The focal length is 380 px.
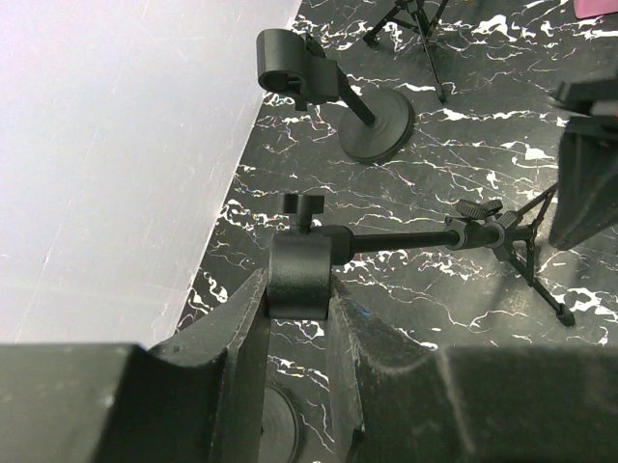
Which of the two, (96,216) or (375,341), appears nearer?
(375,341)

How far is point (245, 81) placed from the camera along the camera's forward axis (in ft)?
2.131

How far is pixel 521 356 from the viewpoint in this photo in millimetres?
34

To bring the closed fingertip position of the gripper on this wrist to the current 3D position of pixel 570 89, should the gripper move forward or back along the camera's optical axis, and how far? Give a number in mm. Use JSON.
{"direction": "forward", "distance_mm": 71}

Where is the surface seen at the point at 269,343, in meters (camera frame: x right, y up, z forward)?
(-0.046, -0.158, 0.546)

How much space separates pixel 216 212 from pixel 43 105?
0.298 metres

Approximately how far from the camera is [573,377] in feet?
0.107

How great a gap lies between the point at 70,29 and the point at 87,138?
127 mm

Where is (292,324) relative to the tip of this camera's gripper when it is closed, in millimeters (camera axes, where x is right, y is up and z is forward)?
(-12, -109, 386)

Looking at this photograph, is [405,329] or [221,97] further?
[221,97]

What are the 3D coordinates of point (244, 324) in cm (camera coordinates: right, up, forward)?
(-1.4, -2.1, 9.0)

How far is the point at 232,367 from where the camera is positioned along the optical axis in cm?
6.4

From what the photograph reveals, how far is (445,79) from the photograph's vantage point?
49.4cm

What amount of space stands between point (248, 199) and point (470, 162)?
1.149 feet

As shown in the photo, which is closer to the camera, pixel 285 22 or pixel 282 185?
pixel 282 185

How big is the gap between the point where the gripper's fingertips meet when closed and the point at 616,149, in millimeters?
203

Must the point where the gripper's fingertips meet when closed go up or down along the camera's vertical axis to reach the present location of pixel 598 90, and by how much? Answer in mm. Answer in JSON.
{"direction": "up", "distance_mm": 93}

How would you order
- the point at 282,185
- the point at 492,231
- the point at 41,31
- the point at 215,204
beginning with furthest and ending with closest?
the point at 215,204, the point at 282,185, the point at 41,31, the point at 492,231

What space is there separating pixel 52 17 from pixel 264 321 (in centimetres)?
50.4

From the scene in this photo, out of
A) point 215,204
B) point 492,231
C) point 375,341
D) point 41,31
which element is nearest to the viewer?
point 375,341

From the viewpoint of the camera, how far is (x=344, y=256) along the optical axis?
18.6 centimetres

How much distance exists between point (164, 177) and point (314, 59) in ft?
1.055

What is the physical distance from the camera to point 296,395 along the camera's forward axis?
0.503 m

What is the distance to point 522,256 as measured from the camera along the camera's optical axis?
38.8cm

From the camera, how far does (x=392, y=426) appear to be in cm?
5.5

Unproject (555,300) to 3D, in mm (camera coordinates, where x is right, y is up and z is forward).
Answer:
(248, -64, 365)

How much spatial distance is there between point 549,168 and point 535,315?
15.8 centimetres
